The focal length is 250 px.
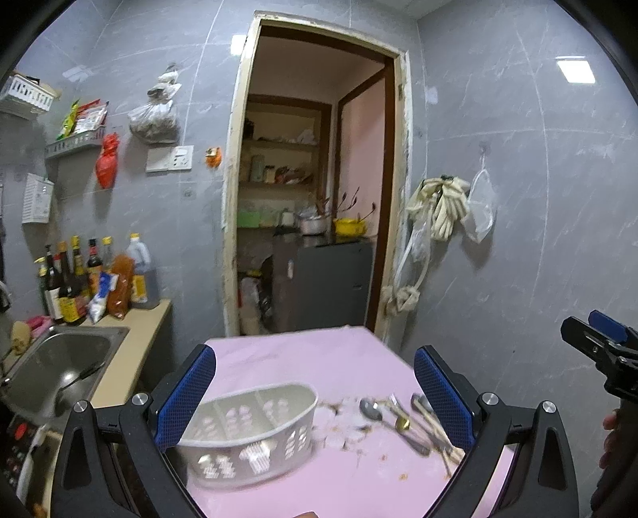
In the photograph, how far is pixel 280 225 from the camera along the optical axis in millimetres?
2083

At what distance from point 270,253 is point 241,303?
0.566 meters

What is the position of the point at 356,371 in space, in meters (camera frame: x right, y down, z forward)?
(0.094, 0.216, 0.526)

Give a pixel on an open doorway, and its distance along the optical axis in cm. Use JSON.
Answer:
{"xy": [311, 199], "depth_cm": 222.4}

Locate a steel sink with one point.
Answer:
(60,370)

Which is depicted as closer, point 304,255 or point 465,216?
point 465,216

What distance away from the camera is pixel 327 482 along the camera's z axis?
0.835 ft

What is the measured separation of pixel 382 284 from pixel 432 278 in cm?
24.4

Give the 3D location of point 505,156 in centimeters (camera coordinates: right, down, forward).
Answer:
(65.7, -41.7, 58.0)

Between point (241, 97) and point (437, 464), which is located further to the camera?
point (241, 97)

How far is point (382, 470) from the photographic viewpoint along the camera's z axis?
27.1cm

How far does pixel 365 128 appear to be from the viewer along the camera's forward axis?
58.31 inches

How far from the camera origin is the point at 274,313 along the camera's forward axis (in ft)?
6.078

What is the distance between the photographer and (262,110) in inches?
71.80

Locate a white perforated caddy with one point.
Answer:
(249,432)

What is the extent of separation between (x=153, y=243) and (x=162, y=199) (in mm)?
156

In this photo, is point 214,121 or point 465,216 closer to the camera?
point 214,121

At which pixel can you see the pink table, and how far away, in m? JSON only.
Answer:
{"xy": [303, 354], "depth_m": 0.572}

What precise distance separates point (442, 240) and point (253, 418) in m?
0.914

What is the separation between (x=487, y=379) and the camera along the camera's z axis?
69.0 centimetres

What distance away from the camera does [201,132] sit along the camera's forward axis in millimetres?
673
